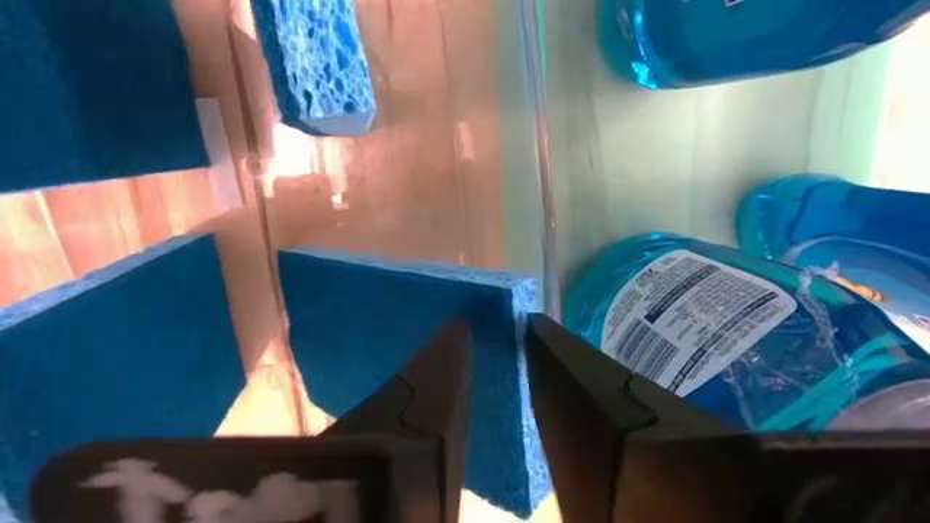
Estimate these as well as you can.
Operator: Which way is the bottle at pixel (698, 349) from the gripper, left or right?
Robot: Right.
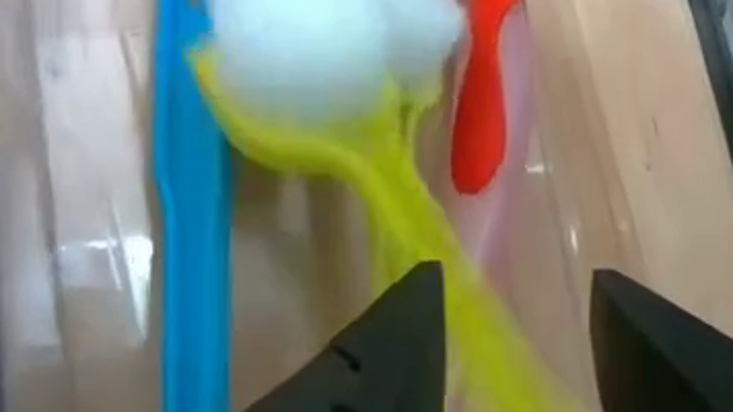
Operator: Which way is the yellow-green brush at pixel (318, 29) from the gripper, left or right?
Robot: Left.
